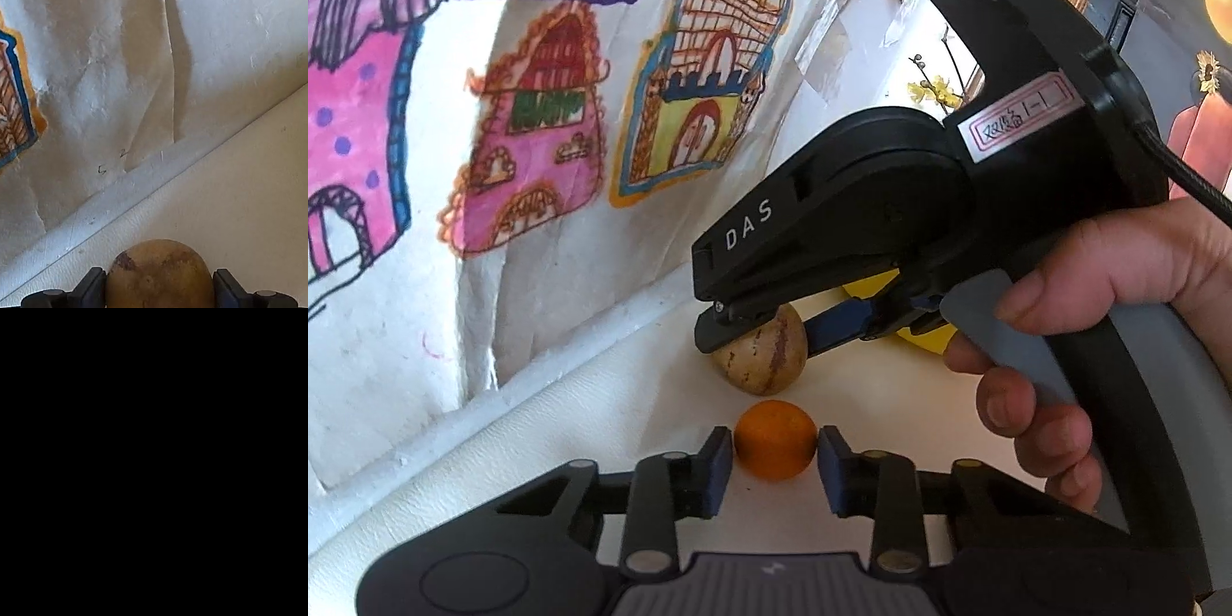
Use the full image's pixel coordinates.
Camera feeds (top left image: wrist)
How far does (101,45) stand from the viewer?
114 millimetres

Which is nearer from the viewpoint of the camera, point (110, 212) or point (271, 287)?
point (271, 287)

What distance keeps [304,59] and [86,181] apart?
0.509 feet

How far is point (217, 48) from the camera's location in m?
0.16

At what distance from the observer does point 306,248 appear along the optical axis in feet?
0.57

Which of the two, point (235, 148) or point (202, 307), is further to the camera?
point (235, 148)

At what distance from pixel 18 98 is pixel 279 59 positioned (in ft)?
0.49

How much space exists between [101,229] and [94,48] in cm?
10.8

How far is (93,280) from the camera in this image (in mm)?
119

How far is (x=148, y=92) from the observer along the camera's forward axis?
14.6 centimetres

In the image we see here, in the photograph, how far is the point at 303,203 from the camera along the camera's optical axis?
188mm

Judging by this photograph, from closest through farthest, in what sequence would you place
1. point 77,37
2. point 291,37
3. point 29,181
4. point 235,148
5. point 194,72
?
point 77,37, point 29,181, point 194,72, point 291,37, point 235,148

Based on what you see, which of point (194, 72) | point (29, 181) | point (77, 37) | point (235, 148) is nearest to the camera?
point (77, 37)

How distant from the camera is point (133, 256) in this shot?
12.9 cm

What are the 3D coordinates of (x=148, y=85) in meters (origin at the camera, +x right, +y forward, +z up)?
(-0.002, 0.143, 0.028)

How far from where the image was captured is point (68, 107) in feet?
0.40

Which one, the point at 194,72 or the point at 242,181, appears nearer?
the point at 194,72

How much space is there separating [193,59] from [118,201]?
8.1cm

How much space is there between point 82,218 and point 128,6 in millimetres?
105

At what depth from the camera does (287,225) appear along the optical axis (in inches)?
7.15

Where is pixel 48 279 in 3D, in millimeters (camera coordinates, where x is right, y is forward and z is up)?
(-56, 175, -64)

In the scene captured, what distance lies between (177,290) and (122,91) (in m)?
0.07

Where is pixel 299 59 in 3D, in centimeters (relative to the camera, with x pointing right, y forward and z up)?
(9.0, 20.9, 6.1)
